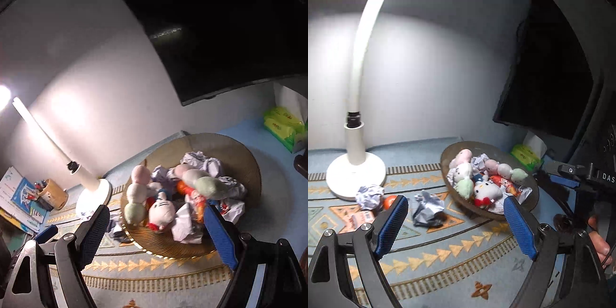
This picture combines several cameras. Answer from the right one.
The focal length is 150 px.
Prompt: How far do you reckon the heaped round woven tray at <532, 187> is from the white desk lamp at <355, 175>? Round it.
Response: 45cm

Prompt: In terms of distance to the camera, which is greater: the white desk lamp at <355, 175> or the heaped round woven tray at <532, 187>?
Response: the heaped round woven tray

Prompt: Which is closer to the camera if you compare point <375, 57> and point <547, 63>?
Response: point <375, 57>

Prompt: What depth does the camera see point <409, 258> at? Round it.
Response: 19cm

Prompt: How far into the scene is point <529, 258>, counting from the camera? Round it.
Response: 24cm

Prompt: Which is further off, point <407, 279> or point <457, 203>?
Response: point <457, 203>

